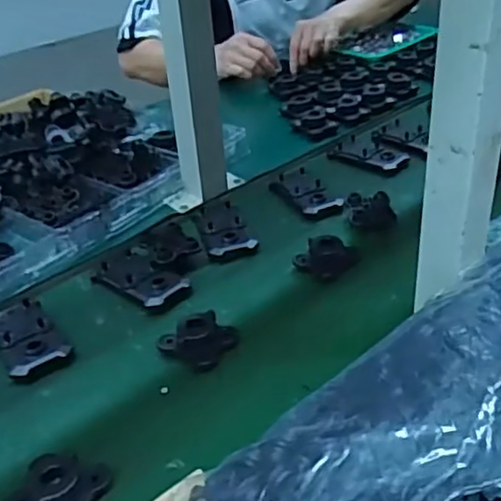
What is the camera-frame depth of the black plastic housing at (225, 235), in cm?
70.9
